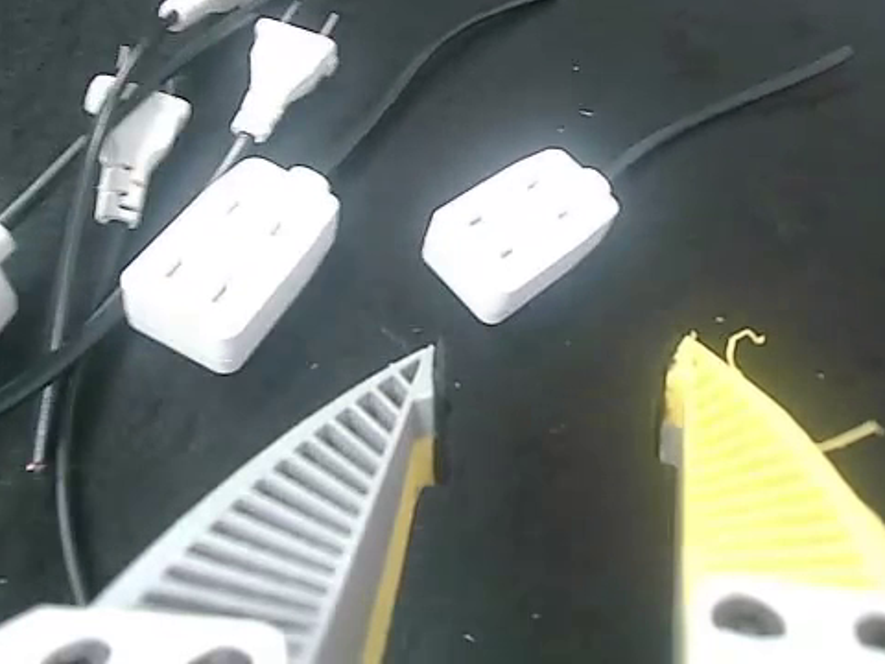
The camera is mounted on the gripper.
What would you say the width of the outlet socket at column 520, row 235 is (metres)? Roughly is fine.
Approximately 0.03m.

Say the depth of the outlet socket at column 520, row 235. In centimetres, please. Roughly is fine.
It's 22cm away.

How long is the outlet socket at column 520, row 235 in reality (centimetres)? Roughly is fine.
I'd guess 5cm.

